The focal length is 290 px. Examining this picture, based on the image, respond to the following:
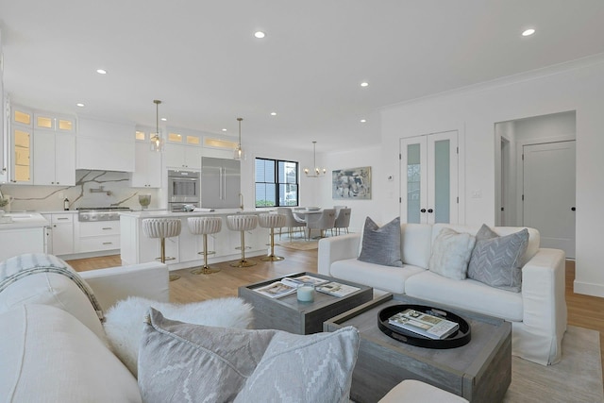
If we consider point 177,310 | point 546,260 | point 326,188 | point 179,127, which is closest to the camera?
point 177,310

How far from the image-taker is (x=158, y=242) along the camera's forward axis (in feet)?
14.3

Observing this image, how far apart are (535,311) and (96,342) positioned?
2418mm

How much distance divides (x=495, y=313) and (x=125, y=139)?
6571 millimetres

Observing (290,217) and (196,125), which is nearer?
(196,125)

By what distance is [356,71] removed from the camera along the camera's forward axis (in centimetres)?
359

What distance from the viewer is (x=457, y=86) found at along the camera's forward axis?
4090 millimetres

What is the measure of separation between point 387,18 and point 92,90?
4.03 meters

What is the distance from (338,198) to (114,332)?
30.1 feet

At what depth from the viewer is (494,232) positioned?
2535mm

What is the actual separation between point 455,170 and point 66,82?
5.58 metres

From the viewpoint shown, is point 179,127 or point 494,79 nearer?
point 494,79

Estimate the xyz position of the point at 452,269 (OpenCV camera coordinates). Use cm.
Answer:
(124, 56, 242)

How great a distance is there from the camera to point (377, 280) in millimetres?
2686

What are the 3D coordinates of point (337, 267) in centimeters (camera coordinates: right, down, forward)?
(36, 67, 301)

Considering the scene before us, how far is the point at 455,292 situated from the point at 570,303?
1938mm

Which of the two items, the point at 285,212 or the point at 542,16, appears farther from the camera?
the point at 285,212

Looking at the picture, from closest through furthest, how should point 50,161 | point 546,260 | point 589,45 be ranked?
point 546,260 → point 589,45 → point 50,161

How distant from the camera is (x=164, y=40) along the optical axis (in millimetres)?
2867

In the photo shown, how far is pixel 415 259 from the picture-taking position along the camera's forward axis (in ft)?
9.61

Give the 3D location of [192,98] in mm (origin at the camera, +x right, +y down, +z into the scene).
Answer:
(-1689, -1594, 4566)

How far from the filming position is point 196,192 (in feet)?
22.3

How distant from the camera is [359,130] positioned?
6.78 metres
